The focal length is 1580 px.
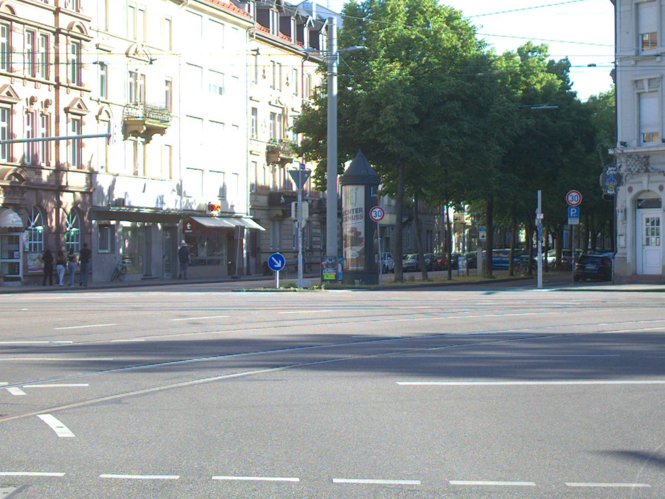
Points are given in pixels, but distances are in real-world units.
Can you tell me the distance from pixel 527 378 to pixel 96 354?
5.46 meters

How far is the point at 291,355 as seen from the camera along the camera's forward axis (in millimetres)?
19049

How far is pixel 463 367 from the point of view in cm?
1753

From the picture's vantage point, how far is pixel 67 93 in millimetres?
71883

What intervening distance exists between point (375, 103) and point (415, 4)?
16.2 ft

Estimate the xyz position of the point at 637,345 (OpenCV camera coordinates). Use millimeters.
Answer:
(4006, 1253, 20829)

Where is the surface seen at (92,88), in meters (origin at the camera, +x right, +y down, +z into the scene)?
(-11.19, -7.44, 73.79)

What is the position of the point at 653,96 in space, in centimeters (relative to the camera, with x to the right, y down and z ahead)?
(1174, -554, 5782)

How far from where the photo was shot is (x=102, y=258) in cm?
6989

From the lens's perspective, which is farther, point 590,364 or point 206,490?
point 590,364

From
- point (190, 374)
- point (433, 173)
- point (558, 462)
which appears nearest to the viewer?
point (558, 462)

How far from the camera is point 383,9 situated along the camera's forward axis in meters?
69.2

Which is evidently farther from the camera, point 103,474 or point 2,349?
point 2,349

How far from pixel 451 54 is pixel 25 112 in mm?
18464

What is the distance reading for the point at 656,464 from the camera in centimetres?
1049

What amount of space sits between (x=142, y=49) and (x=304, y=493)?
71.7 metres

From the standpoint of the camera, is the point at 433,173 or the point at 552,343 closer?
the point at 552,343

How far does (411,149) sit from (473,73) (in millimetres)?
4776

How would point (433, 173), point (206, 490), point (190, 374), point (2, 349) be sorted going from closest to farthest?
point (206, 490) < point (190, 374) < point (2, 349) < point (433, 173)

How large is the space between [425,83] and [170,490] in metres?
58.3

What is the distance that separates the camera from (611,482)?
9809 mm

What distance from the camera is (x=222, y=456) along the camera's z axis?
411 inches

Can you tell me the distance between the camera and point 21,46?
68100 millimetres
